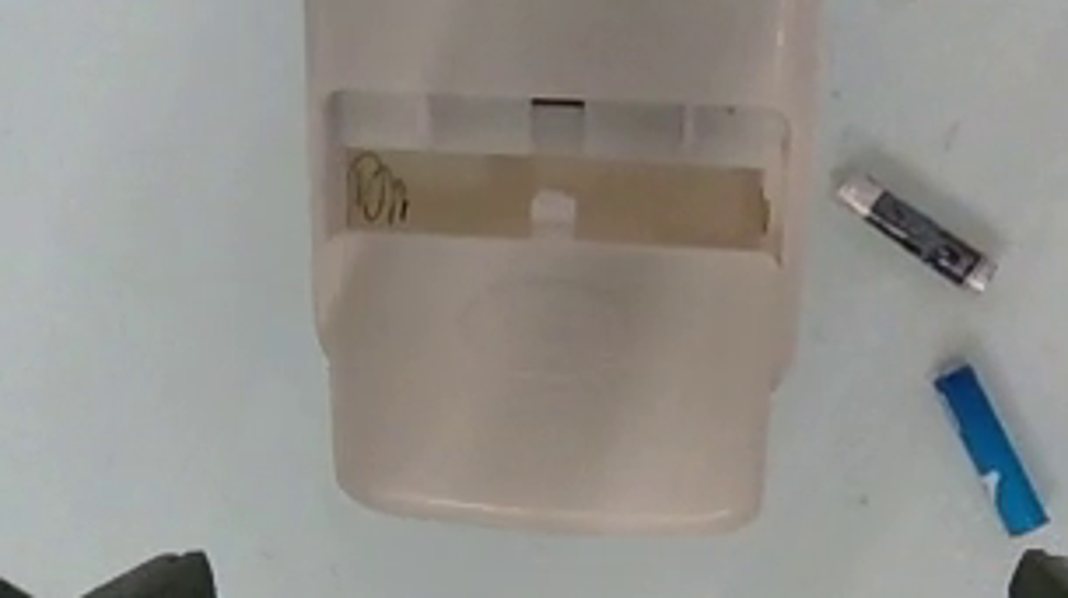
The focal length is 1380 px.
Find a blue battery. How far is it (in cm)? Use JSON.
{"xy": [964, 396], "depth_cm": 33.0}
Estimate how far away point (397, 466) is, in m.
0.153
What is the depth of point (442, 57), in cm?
14.0
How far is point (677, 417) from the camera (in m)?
0.148
